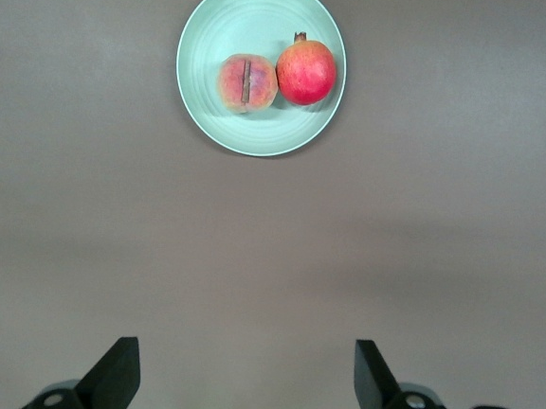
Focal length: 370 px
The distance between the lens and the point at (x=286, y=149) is 52.5 centimeters.
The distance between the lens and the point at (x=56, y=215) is 55.9 centimeters.
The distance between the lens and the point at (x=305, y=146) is 53.8 centimeters.
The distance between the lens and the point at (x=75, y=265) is 57.6 centimeters.
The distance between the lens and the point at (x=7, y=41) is 50.8 centimeters.
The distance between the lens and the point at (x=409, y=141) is 53.6 centimeters.
